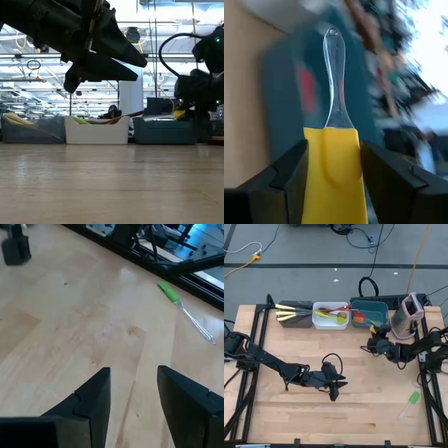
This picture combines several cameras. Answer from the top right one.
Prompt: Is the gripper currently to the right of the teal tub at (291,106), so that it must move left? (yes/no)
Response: yes

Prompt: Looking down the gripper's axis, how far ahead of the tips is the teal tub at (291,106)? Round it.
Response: about 6 cm

